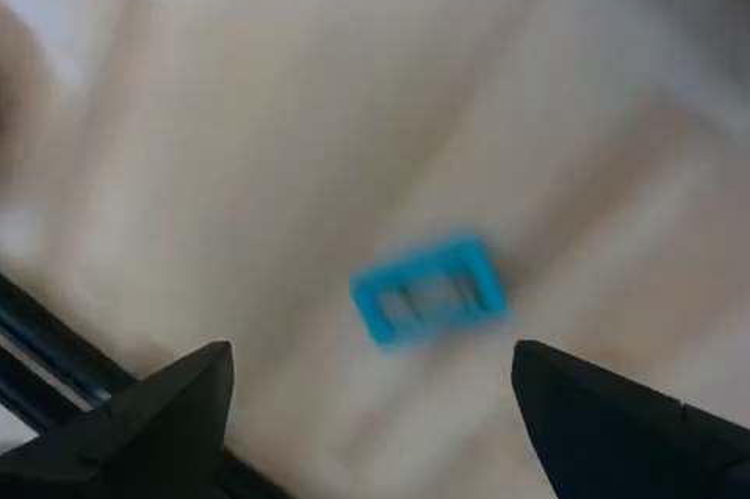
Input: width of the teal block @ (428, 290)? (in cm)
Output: 3.9cm
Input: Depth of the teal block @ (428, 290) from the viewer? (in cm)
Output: 22.9cm
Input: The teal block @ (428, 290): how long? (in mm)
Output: 64mm
